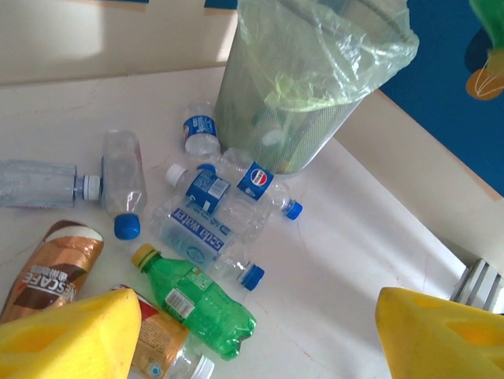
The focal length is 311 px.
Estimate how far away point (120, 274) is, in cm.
37.3
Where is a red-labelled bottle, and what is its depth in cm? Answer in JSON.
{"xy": [157, 343], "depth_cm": 29.3}
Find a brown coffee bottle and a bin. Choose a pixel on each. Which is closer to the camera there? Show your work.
Brown coffee bottle: at (51, 264), depth ≈ 30.0 cm
Bin: at (303, 94), depth ≈ 42.1 cm
Depths: 30.0 < 42.1
Closer: brown coffee bottle
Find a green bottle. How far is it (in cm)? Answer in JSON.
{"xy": [196, 305], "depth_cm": 32.9}
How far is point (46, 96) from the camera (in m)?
0.506
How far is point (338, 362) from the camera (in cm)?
40.6
